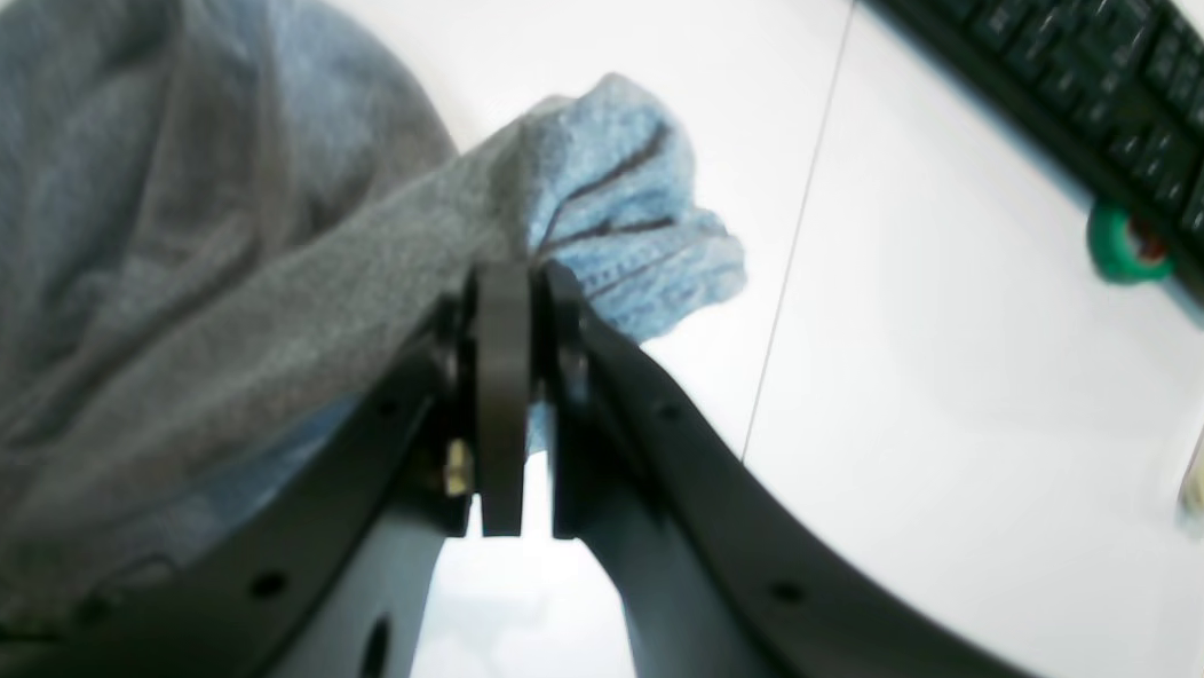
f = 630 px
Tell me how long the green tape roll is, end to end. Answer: 50 millimeters
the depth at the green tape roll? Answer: 337 millimeters
